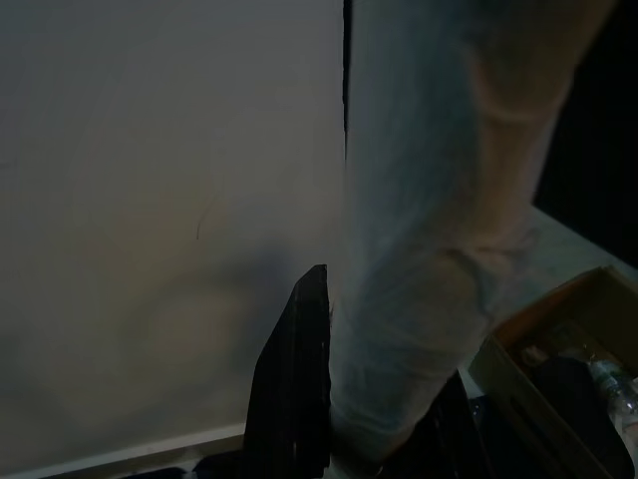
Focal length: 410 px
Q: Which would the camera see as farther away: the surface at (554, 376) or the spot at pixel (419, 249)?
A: The surface at (554, 376)
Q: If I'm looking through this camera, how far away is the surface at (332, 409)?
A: 7.1 centimeters
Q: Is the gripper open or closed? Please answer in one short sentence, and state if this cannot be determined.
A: It cannot be determined with certainty, because a large, pale, blurred object obscures the space between the dark finger-like shapes.
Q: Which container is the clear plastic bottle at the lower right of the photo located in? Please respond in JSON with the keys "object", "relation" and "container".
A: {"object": "clear plastic bottle", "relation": "in", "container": "open cardboard box"}
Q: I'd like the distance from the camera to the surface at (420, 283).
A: 6.9 centimeters
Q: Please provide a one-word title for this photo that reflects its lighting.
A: Dimness
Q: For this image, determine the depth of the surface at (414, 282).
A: 6.9 centimeters
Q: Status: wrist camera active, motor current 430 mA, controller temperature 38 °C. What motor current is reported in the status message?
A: 430 mA
